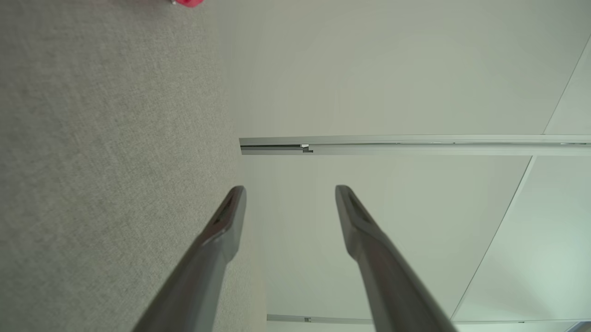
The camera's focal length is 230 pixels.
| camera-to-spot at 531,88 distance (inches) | 25.5 |
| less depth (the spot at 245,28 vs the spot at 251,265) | spot at 251,265 |
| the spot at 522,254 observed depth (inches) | 38.0 |
